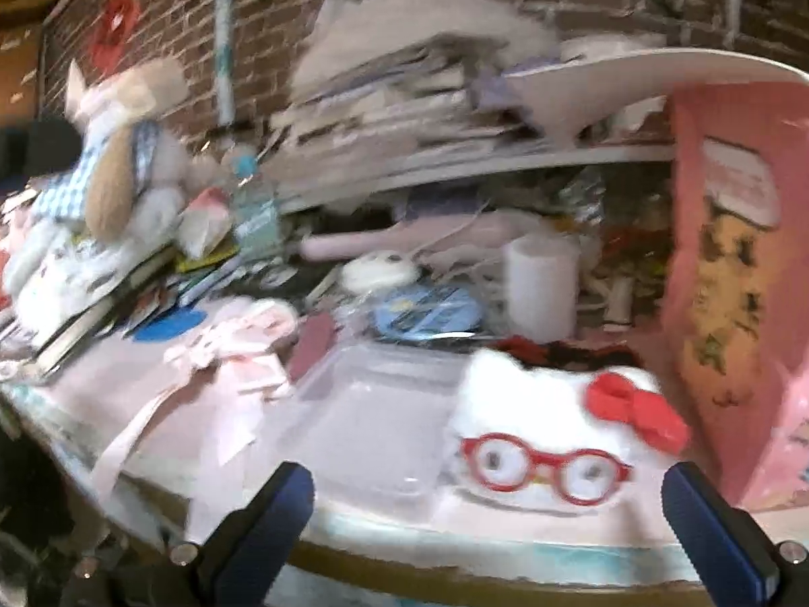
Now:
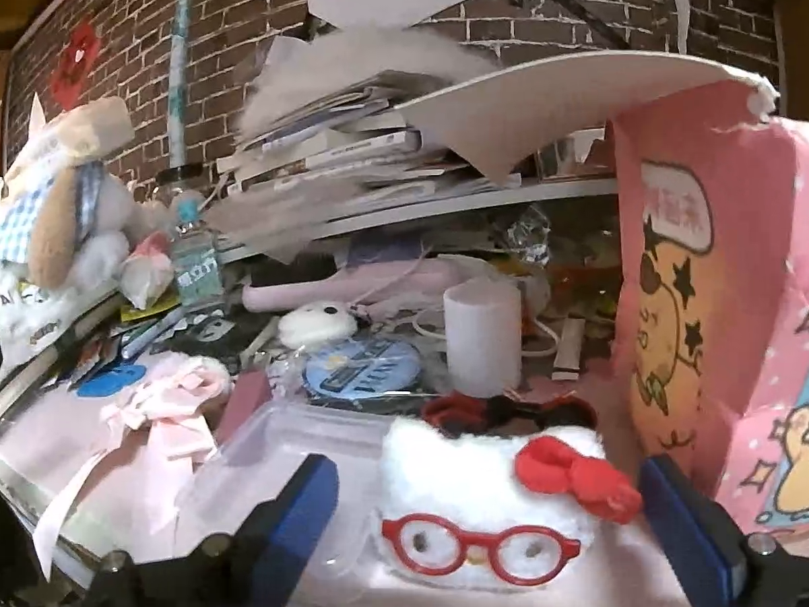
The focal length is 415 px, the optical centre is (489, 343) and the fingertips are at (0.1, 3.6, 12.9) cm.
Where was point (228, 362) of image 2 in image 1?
[294, 305]
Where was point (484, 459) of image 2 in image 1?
[557, 388]
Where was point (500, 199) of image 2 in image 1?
[557, 160]
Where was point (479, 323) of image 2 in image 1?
[538, 275]
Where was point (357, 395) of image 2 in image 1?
[423, 336]
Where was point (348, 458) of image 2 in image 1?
[417, 393]
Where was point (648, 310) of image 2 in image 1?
[707, 277]
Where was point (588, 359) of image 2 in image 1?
[636, 315]
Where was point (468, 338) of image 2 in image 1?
[527, 288]
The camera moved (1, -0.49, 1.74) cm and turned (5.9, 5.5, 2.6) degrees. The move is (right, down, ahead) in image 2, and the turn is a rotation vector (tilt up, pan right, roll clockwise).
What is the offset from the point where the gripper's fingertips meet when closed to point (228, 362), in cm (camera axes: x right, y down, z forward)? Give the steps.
In image 1: (294, 305)
Lens distortion: too large to triangulate
Depth by eye ≈ 23.4 cm
Right of the camera ≈ -17.2 cm
Down from the camera ≈ 1.2 cm
From the fingertips = (right, down, depth) − fingertips = (-17.2, 1.2, 23.4) − (0.1, 3.6, 12.9) = (-17.3, -2.4, 10.5) cm
If I closed now, would that point be between the fingertips? no
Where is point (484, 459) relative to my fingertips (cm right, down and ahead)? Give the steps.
In image 1: (557, 388)
Lens distortion: small
Without the rotation = (557, 388) rotated by (-5.9, -5.5, -2.6) degrees = (520, 429)
Shift in x = 520 − 484 = 36 px
Pixels from centre = 520 − 489 = 31 px
Depth = (focal length × move right − pixels from centre × move ahead) ÷ shift = (415 × 1 − 31 × 1.74) ÷ 36 = (415 − 53.94) ÷ 36 = 361.06 ÷ 36 = 10.0 cm
Right of the camera = (x − centre x) × depth ÷ focal length = (484 − 489) × 10.0 ÷ 415 = -0.1 cm
Down from the camera = (y − centre y) × depth ÷ focal length = (459 − 343) × 10.0 ÷ 415 = 2.8 cm
From the fingertips = (right, down, depth) − fingertips = (-0.1, 2.8, 10.0) − (0.1, 3.6, 12.9) = (-0.2, -0.8, -2.9) cm
If I closed now, would that point be between the fingertips? maybe
